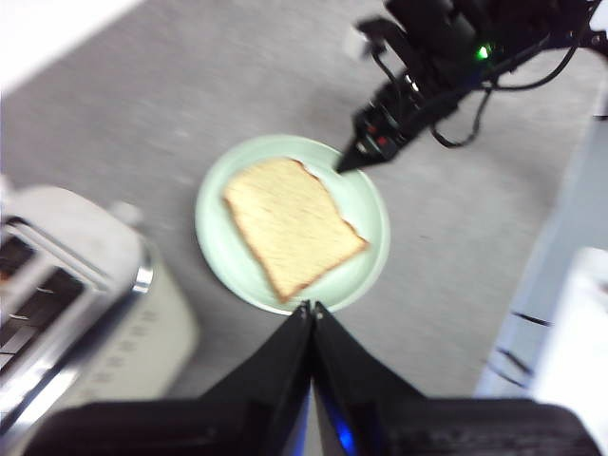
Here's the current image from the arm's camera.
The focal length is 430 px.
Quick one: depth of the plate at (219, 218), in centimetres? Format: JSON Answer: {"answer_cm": 51}
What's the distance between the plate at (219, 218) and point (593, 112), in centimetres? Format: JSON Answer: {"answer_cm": 59}
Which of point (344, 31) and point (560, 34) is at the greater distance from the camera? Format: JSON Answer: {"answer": "point (344, 31)"}
